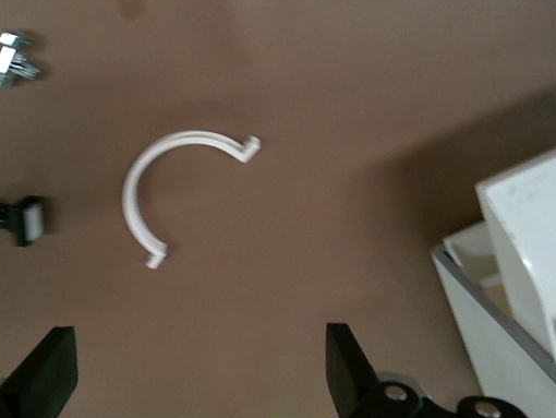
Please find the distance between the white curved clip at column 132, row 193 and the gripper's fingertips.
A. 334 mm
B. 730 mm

A

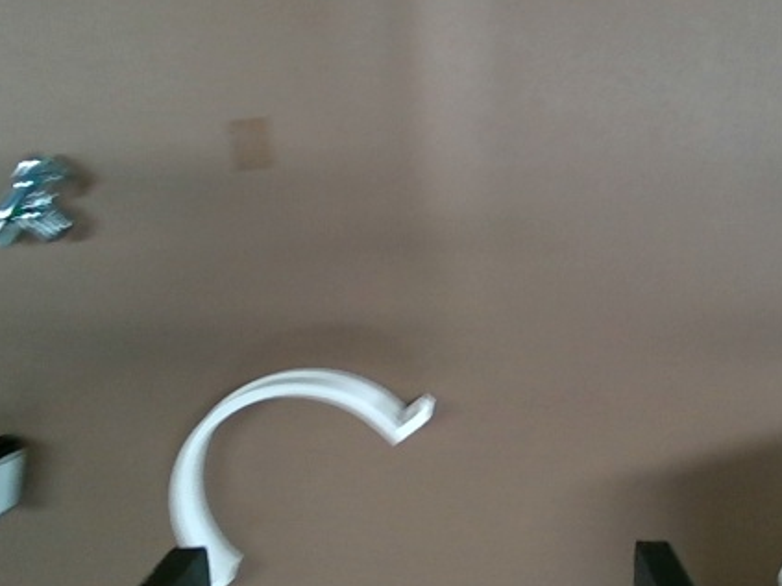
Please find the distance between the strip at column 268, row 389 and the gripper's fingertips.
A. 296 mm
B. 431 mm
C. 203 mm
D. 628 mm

A

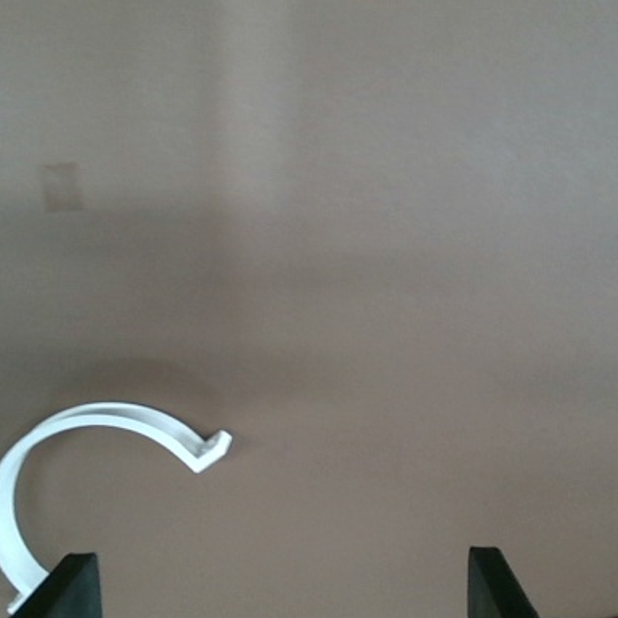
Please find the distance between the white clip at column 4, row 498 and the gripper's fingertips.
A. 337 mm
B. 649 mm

A

